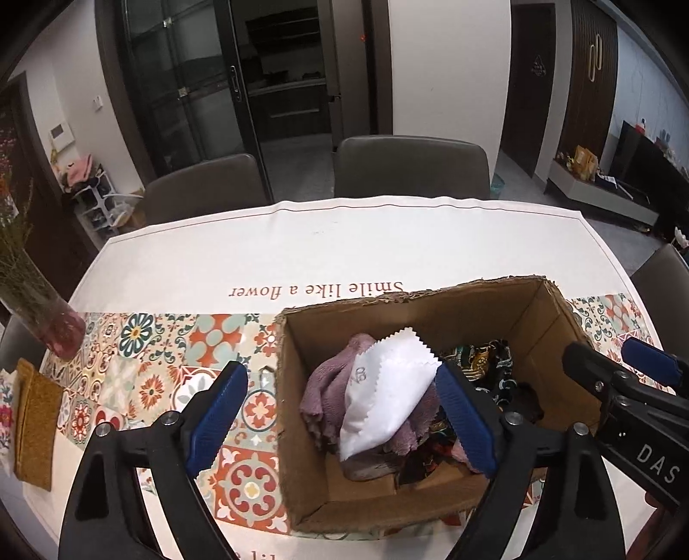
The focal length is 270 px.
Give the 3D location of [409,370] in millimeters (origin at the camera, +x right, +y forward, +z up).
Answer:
(49, 180, -55)

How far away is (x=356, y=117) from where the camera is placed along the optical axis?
1224 millimetres

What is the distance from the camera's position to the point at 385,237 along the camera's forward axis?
0.466 m

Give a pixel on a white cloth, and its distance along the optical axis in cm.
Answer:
[388,396], 17.1 cm

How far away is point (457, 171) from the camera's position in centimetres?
53.3

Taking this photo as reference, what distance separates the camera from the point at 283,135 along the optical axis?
2.889 meters

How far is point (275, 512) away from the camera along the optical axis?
0.207 m

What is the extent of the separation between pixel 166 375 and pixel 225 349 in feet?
0.357

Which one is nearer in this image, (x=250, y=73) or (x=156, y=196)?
(x=156, y=196)

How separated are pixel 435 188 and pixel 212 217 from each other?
1.764 feet

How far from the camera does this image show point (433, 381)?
178 mm

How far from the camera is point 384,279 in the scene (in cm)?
40.2

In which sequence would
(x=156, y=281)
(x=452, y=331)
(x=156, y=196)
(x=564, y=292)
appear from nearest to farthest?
1. (x=452, y=331)
2. (x=564, y=292)
3. (x=156, y=281)
4. (x=156, y=196)

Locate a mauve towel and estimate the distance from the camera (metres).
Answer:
[327,384], 0.197 metres

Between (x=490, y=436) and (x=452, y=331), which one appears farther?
(x=452, y=331)

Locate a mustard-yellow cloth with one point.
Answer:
(37, 422)

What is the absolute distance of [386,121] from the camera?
1077mm

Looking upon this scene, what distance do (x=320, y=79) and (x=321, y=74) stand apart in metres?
0.349

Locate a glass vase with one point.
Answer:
(52,332)

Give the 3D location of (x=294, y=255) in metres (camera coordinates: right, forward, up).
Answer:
(-0.081, 0.453, 0.065)

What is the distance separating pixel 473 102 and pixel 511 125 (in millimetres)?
2277
